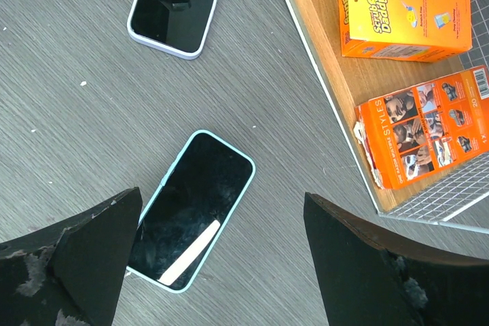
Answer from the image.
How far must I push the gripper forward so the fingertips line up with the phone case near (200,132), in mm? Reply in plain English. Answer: 127mm from the fingertips.
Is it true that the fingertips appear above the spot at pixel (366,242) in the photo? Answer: Yes.
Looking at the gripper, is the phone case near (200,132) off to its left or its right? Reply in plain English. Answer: Left, judging by the image.
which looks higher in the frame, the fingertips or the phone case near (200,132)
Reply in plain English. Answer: In the frame, the phone case near (200,132) appears higher than the fingertips.
